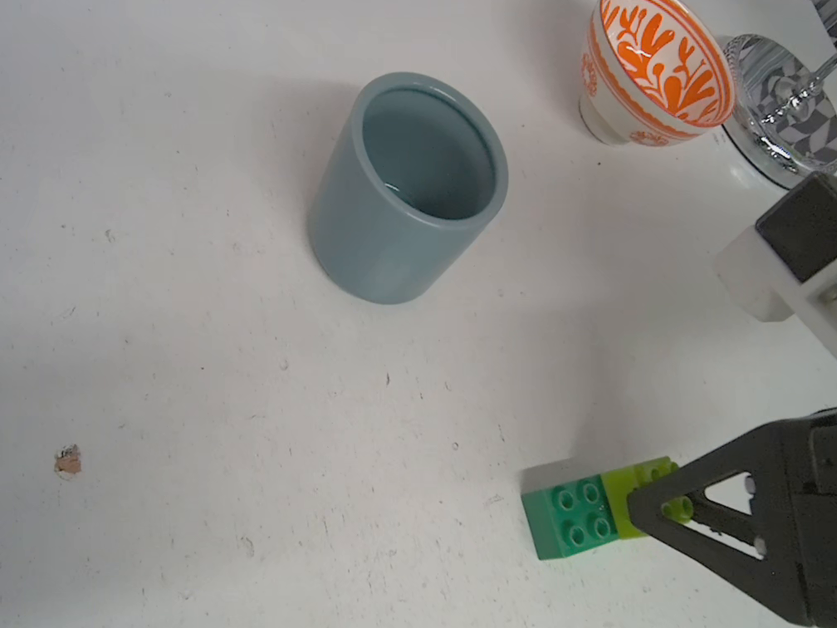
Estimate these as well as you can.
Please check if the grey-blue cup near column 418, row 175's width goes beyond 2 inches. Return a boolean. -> true
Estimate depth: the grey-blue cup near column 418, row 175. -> 29.1 centimeters
